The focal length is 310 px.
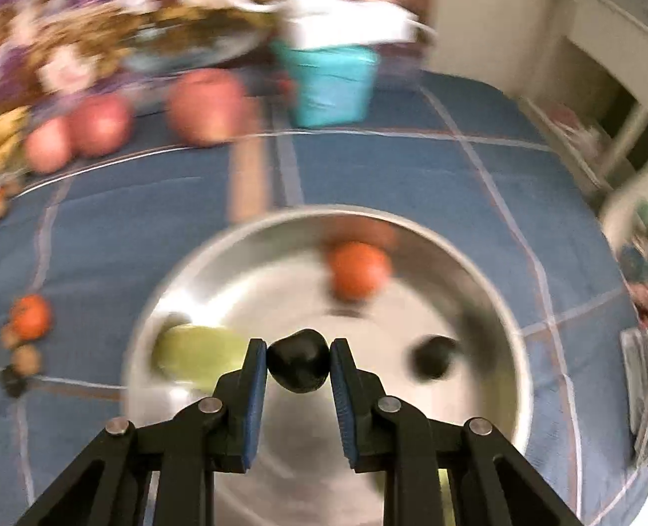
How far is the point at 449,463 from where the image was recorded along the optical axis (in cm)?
6.6

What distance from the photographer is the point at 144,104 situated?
0.28m

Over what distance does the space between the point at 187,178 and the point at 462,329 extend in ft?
0.80

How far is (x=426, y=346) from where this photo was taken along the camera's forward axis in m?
0.17

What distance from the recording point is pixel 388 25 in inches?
8.32

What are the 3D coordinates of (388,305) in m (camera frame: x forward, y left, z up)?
(0.197, -0.043, -0.028)

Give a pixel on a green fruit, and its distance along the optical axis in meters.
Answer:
[196, 351], 0.139 meters

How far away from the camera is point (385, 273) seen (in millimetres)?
184

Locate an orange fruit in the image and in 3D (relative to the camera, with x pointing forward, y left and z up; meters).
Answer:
(358, 268), at (0.179, -0.020, -0.003)

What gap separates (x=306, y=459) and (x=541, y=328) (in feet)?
0.66

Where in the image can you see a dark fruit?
(433,356)

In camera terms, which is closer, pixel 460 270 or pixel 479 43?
pixel 460 270

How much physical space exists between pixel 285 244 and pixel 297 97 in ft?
0.52

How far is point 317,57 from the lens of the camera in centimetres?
21.9

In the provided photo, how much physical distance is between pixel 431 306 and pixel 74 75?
0.44 meters

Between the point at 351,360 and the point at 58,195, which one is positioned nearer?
the point at 351,360

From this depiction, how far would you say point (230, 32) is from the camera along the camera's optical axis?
247 millimetres

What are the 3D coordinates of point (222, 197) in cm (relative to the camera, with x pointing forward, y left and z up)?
(22.3, 7.8, 5.1)

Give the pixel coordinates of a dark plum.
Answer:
(300, 360)

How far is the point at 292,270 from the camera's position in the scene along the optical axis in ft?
0.66

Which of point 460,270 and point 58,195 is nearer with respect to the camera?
point 460,270
